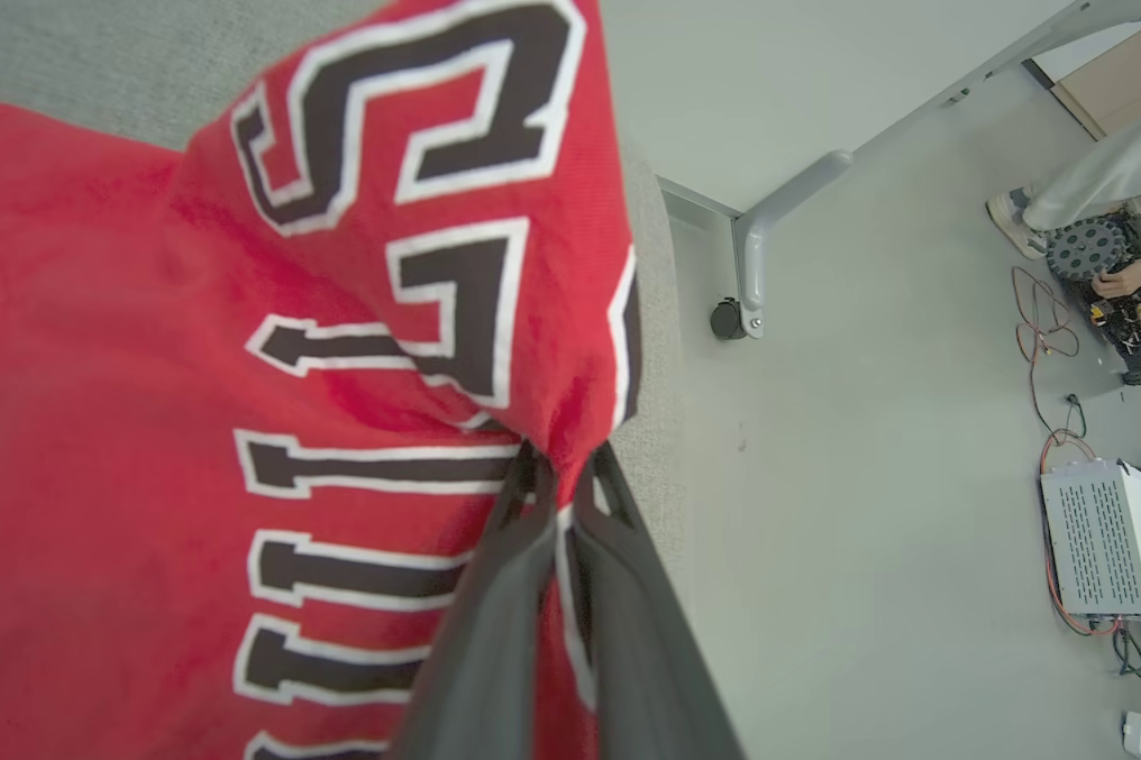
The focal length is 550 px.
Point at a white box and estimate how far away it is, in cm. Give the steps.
Pixel: (1110, 543)
Opposite edges: (1097, 458), (1124, 616)
Span in pixels = sqrt((1124 - 1097)^2 + (616 - 458)^2) = 160 px
True span: about 33.1 cm
Distance = focal length * true span / span in pixels = 550 * 33.1 / 160 = 113.8 cm
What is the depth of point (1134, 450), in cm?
166.6
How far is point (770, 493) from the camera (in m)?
0.86
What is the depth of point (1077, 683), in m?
1.15
